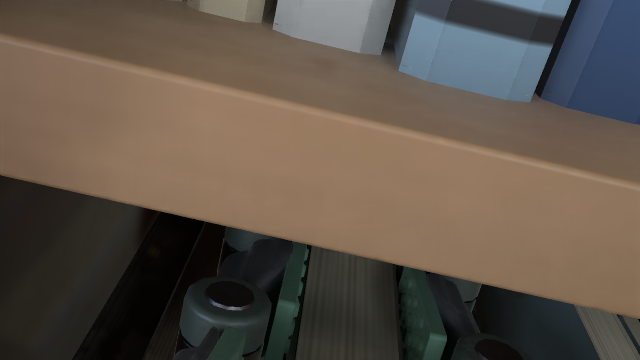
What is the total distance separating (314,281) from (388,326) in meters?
0.020

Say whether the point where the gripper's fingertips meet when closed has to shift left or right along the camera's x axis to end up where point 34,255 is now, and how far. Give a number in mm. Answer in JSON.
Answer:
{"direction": "left", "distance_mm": 81}

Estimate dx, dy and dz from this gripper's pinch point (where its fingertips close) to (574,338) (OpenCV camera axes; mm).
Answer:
(64, 24, 1)

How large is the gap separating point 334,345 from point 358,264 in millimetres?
31

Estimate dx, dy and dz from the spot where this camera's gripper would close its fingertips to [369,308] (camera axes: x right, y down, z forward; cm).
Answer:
(0.4, 0.8, -3.3)

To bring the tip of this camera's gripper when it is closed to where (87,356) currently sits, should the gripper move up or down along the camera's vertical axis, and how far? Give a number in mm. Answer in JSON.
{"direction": "down", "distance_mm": 36}

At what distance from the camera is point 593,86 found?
98 millimetres

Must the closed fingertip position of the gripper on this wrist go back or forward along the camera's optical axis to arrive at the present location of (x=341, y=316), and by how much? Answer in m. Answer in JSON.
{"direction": "back", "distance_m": 0.038}

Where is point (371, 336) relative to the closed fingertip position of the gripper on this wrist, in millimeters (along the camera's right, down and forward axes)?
(4, 12, -42)

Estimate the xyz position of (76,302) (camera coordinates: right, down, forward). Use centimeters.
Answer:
(-8.1, 4.1, 20.0)

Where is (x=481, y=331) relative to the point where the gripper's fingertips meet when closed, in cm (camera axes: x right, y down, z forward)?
(5.6, 3.8, 6.8)

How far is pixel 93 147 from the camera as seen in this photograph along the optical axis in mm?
79

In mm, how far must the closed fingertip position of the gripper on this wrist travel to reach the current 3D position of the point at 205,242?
69

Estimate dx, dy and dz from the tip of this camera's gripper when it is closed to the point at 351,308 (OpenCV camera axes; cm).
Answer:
(0.0, 0.8, -3.5)

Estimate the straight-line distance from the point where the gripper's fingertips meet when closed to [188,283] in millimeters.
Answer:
58

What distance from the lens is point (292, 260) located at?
0.131 m

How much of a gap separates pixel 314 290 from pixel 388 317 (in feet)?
0.058

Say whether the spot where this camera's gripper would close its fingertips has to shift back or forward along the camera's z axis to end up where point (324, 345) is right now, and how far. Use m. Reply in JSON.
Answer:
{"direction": "back", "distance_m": 0.047}

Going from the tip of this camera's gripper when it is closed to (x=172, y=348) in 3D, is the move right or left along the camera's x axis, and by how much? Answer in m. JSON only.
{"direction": "left", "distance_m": 0.049}

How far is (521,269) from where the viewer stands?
0.083m
